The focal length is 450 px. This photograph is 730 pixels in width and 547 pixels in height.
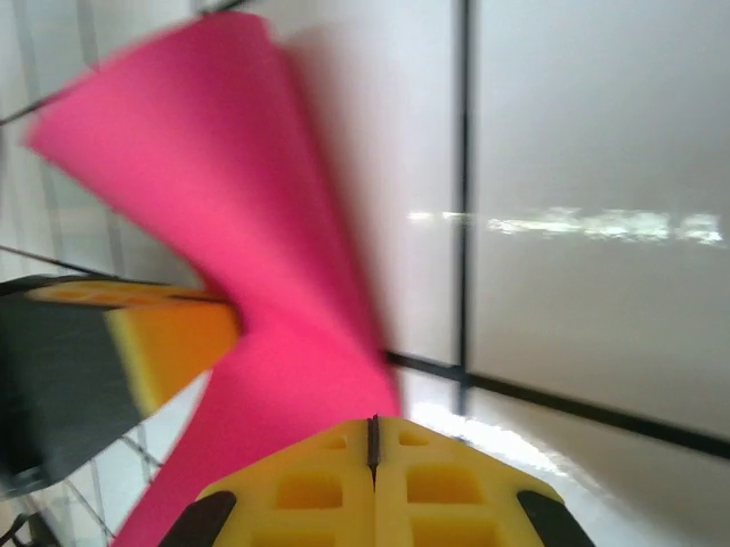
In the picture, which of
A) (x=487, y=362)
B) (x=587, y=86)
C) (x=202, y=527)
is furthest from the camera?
(x=487, y=362)

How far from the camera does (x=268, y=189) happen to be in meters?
0.113

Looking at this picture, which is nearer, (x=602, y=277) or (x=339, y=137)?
(x=602, y=277)

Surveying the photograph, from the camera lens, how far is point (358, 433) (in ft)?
0.268

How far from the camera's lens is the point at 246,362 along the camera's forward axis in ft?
0.537

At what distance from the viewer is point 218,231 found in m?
0.120

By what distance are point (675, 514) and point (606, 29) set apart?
0.280ft

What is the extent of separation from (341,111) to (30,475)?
14.7 centimetres

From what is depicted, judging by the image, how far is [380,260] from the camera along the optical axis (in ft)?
0.378

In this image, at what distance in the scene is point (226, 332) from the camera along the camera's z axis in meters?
0.157

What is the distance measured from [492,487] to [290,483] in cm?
3.1

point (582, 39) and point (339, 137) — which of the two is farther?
point (339, 137)

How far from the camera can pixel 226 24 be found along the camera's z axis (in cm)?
10.6

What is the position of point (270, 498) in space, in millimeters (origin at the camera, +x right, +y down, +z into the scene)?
(-14, 32, 65)

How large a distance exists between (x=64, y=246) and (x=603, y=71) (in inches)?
12.52

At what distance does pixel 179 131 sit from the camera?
108 millimetres

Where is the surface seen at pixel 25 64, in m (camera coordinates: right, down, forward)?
(-0.211, -0.133, 0.278)

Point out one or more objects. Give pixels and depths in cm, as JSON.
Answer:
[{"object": "sheet", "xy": [228, 195], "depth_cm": 11.3}]
